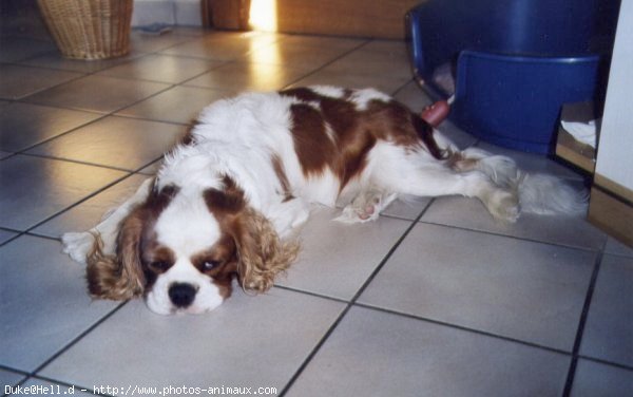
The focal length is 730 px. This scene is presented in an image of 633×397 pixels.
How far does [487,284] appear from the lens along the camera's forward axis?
1.94 metres

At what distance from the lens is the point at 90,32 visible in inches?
163

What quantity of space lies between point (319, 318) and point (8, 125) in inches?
79.2

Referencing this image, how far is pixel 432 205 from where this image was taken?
243 cm

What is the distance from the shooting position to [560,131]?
7.89ft

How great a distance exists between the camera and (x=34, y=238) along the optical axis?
223 cm

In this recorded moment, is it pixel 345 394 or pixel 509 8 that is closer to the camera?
pixel 345 394

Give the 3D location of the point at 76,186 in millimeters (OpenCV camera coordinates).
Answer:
(-838, -42, 2566)

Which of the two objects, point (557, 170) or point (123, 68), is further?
point (123, 68)

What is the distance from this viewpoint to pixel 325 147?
2.37 metres

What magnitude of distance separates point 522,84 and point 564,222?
2.11 feet

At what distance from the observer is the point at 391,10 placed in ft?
14.7

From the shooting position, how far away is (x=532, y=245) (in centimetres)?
214

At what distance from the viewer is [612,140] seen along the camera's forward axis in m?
2.07

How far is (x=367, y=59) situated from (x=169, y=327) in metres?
2.65

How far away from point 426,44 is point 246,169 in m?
1.64

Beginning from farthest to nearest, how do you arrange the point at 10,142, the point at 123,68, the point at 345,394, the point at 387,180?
1. the point at 123,68
2. the point at 10,142
3. the point at 387,180
4. the point at 345,394

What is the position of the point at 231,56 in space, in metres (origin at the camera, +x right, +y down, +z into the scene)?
(-0.49, -0.82, 4.24)

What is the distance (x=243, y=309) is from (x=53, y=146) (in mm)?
1447

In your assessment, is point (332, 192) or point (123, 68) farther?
point (123, 68)

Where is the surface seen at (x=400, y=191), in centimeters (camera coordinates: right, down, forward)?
(28, -2, 245)

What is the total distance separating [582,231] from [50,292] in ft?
5.03

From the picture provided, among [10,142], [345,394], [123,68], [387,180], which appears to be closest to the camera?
[345,394]
